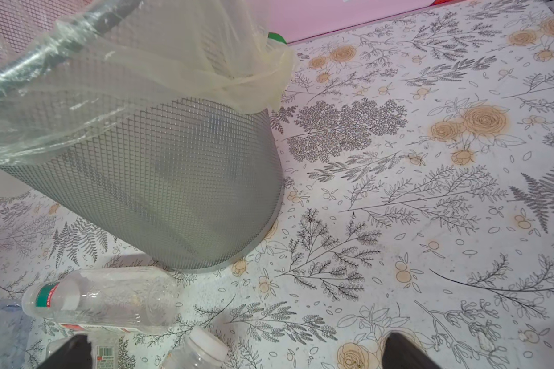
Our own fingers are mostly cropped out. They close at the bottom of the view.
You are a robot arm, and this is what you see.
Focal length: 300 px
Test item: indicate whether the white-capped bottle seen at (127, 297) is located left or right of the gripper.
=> left
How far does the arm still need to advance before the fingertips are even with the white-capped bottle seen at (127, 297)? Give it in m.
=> approximately 0.204 m
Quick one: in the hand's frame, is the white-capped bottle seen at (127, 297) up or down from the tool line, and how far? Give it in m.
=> 0.189 m down
